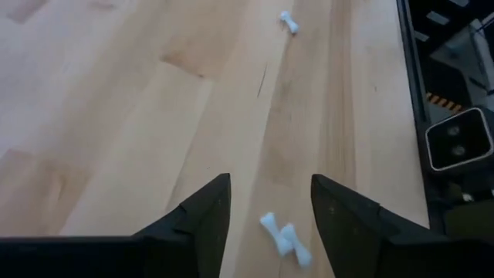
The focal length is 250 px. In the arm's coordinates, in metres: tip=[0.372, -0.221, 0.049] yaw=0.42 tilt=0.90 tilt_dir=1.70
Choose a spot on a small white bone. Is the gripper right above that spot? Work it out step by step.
Small white bone: at (268, 220)
Going straight down, the gripper lands at: (237, 210)
Error right in the image ≈ 0.020 m
Error up in the image ≈ -0.005 m
Image right, in the arm's axes = (cos(yaw), sin(yaw)) = (cos(0.42), sin(0.42)) = (0.913, 0.408)
Image up, in the arm's axes = (-sin(yaw), cos(yaw)) = (-0.408, 0.913)
Move = error right · image right + error up · image up = 0.020 · (0.913, 0.408) + (-0.005) · (-0.408, 0.913) = (0.020, 0.004) m
Goal = tip + move = (0.372, -0.221) + (0.020, 0.004) = (0.392, -0.217) m
Length of the move = √(0.020² + 0.004²) = 0.02040 m
Lined up (within 0.02 m)? 0.02040 ≥ 0.02, so no
